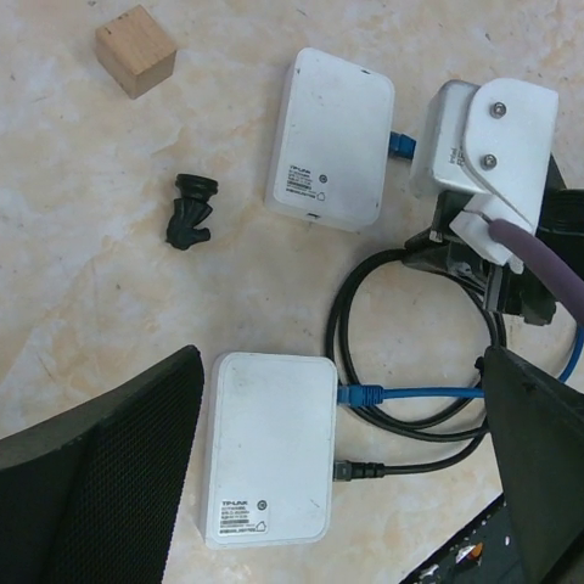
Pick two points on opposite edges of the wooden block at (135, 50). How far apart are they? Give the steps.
True size ~ 3.8 cm
Edge pixels: (109, 73), (161, 29)
Apparent size = sqrt((161 - 109)**2 + (73 - 29)**2) = 68 px
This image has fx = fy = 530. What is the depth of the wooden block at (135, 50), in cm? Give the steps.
Distance = focal length * true size / apparent size = 530 * 3.8 / 68 = 29.6 cm
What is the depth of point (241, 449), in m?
0.281
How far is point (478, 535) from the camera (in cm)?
35.8
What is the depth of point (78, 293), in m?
0.279
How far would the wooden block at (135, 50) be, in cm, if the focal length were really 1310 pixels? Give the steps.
Distance = focal length * true size / apparent size = 1310 * 3.8 / 68 = 73.2 cm
